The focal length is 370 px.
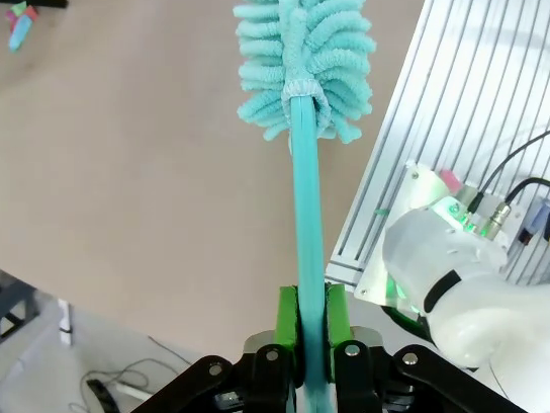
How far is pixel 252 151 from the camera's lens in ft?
1.285

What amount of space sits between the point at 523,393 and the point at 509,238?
0.394 meters

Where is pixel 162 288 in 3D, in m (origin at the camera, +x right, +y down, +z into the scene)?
(-0.147, 0.107, 0.455)

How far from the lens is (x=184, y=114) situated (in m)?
0.382

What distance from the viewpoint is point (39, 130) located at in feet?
1.289

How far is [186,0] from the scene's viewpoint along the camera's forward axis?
341 millimetres

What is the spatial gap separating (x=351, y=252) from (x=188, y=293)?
0.868ft

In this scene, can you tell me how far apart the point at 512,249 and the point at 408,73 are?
0.358 m

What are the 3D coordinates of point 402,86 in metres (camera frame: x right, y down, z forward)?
(0.183, -0.173, 0.488)

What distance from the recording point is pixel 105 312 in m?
0.475

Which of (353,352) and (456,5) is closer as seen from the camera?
(353,352)

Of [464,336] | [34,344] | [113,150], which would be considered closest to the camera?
[464,336]

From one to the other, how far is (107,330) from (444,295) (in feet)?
5.418

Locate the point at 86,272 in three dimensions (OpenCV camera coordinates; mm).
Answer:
(-260, 91, 455)

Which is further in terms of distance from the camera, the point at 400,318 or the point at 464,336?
the point at 400,318

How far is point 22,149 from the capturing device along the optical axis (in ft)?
1.319

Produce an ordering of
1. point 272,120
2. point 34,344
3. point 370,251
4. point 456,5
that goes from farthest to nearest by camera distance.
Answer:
point 34,344 > point 370,251 > point 456,5 > point 272,120

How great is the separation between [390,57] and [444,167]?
0.239 metres

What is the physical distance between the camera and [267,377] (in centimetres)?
9.4

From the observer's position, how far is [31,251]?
45.1 centimetres

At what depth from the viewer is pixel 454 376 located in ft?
0.281

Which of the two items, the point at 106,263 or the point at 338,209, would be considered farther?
the point at 106,263

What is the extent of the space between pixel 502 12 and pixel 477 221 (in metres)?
0.332
